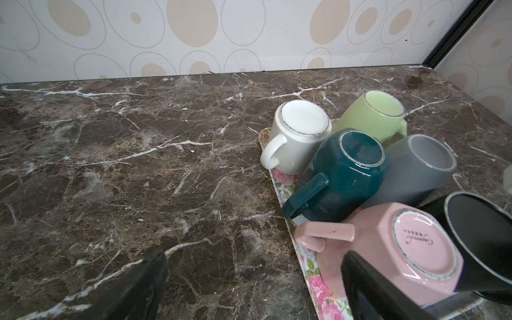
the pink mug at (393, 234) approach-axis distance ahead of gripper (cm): 4
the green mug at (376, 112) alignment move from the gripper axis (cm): 17 to the right, then 3 up
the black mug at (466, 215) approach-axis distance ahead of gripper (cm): 7
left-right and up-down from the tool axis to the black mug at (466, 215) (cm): 21 to the right, then 3 down
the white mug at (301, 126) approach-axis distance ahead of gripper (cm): 17
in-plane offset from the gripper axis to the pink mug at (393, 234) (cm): 11 to the right, then 2 down
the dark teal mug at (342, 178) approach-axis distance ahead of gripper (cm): 9
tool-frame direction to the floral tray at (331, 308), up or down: down
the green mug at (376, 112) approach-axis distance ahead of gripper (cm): 18
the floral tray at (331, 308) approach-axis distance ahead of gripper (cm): 5
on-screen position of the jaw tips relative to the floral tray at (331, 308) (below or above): above
